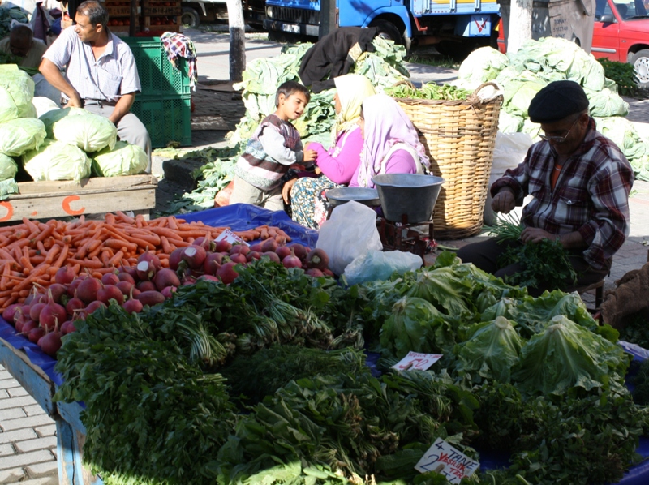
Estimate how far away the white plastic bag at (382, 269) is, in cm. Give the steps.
Opposite edges: (341, 275), (422, 261)
Actual size ≈ 42.1 cm
Size in pixels = √((422 − 341)² + (275 − 261)²) = 82 px
Focal length ≈ 660 px
Depth = focal length × actual size ÷ size in pixels = 660 × 42.1 ÷ 82 = 338.9 cm
